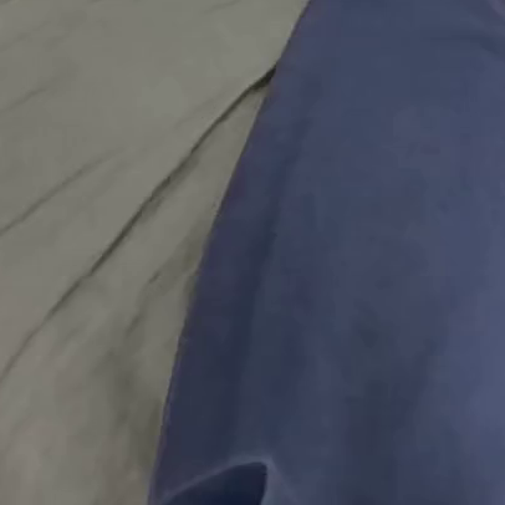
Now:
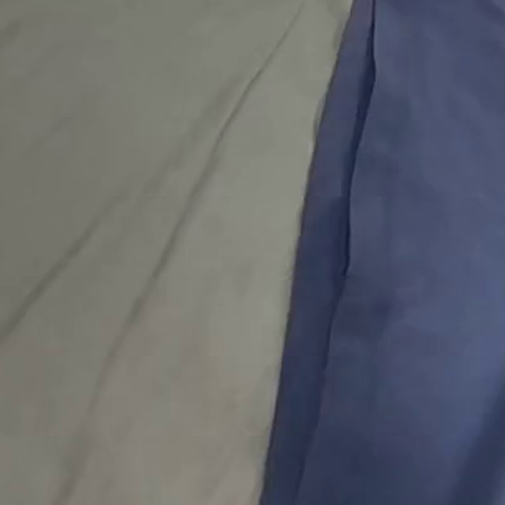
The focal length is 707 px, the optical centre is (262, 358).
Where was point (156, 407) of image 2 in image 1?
[65, 407]
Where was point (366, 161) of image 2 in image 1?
[364, 186]
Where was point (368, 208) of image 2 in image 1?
[358, 235]
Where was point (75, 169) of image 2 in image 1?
[39, 137]
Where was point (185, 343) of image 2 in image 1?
[116, 342]
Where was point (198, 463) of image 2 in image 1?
[100, 480]
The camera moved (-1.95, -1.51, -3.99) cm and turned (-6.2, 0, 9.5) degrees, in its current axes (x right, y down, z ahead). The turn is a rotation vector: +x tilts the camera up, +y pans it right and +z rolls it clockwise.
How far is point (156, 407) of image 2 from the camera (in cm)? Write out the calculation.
In image 1: (65, 407)
Lens distortion: too large to triangulate
Estimated depth ≈ 24.3 cm
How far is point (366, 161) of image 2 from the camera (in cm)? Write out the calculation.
In image 1: (364, 186)
Lens distortion: too large to triangulate
Estimated depth ≈ 30.2 cm
